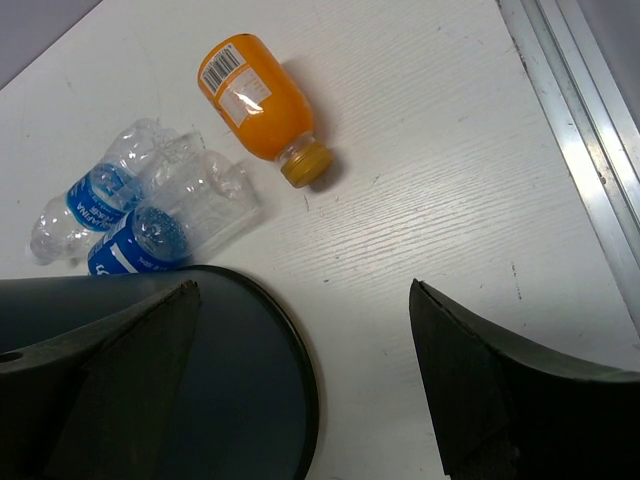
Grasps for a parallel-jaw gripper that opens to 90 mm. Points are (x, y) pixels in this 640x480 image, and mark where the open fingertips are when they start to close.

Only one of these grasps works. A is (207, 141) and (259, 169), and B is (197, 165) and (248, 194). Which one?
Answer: B

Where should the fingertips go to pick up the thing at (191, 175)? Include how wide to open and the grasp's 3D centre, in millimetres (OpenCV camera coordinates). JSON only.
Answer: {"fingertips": [[211, 220], [223, 133]], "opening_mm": 78, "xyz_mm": [-93, -62, 353]}

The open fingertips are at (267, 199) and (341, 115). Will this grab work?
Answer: No

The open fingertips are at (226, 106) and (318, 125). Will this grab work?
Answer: No

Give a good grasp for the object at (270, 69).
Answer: [[235, 151], [308, 81]]

